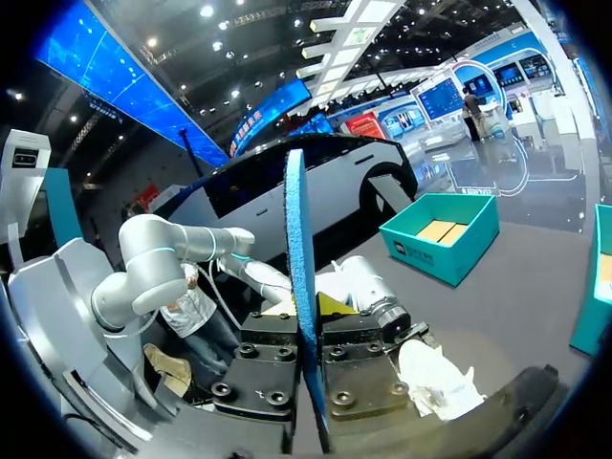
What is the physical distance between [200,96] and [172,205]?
180.60 inches

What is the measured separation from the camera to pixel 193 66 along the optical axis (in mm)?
3538

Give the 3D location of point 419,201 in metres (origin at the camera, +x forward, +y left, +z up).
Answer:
(0.788, -0.471, 0.085)

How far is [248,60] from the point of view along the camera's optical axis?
14.559 ft

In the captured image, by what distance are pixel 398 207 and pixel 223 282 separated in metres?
2.52

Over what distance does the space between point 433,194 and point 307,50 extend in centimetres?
687.8

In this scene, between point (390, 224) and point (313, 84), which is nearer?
point (390, 224)

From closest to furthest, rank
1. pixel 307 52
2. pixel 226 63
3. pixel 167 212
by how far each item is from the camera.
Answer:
1. pixel 167 212
2. pixel 226 63
3. pixel 307 52

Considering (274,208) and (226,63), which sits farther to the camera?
(226,63)

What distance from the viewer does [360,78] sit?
681.6 centimetres

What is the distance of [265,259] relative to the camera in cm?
264.5

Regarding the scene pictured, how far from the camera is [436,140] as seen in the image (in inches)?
211.44

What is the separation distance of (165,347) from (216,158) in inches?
245.78

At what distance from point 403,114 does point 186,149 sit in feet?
26.85

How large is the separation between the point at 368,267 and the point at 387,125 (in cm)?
779.8

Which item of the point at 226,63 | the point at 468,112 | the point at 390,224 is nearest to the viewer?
the point at 390,224

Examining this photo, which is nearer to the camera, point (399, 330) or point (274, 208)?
point (399, 330)

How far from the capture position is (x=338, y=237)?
2809 mm

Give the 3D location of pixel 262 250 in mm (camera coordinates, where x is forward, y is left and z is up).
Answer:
(2620, 636, -387)

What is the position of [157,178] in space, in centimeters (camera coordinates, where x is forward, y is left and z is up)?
(547.8, 532.7, 147.7)

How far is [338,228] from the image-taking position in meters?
2.80

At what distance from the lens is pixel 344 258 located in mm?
1013

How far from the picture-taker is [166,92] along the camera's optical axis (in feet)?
12.01
